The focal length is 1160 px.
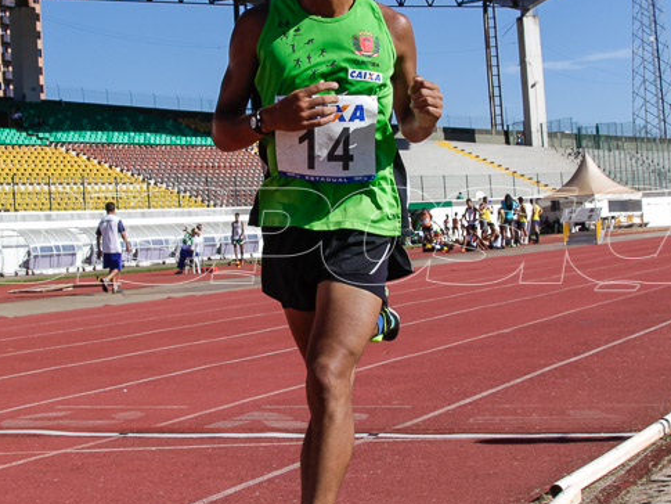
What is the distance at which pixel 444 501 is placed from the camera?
15.6 feet

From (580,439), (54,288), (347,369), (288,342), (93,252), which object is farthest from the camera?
(93,252)

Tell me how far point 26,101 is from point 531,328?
39.4 metres

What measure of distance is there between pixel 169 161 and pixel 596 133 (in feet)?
114

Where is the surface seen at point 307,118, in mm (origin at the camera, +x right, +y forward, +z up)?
(-81, 3373, 392)

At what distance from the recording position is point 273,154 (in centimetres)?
363

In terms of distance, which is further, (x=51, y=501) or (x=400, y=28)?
(x=51, y=501)

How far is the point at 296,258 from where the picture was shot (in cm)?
359

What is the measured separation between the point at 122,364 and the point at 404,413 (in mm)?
4501

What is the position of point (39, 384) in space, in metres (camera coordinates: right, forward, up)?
(-2.47, 9.73, -1.10)

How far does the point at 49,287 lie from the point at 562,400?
67.5 feet

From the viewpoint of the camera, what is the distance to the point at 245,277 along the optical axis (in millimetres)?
28588

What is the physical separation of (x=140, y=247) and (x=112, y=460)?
96.2 feet

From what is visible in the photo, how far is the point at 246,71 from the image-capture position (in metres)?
3.74

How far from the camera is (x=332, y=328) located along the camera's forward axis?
3452mm

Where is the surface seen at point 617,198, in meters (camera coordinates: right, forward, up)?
(13.28, 54.56, 2.52)

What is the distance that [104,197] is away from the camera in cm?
3766

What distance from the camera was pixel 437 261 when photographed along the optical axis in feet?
111

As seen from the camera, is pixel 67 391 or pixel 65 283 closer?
pixel 67 391

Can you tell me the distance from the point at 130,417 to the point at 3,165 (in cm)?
3179

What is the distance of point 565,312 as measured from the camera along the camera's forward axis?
48.4ft

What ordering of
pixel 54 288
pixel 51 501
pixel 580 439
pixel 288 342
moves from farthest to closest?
pixel 54 288 → pixel 288 342 → pixel 580 439 → pixel 51 501
